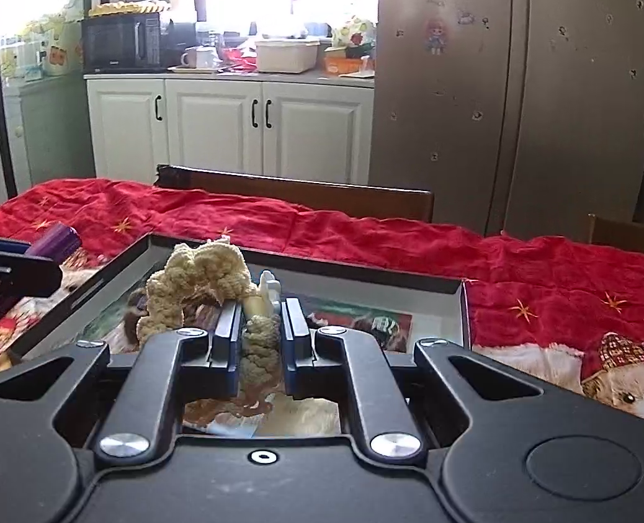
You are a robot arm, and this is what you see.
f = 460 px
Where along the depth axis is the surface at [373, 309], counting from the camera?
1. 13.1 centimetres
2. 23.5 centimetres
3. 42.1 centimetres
3
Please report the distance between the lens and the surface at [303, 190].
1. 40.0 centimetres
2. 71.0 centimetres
2
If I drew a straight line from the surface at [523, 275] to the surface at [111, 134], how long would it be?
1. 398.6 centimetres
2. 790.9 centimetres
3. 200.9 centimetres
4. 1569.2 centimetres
3
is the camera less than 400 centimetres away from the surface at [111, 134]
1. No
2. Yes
2
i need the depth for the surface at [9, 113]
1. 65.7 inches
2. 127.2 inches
1
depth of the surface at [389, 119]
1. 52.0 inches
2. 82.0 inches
1
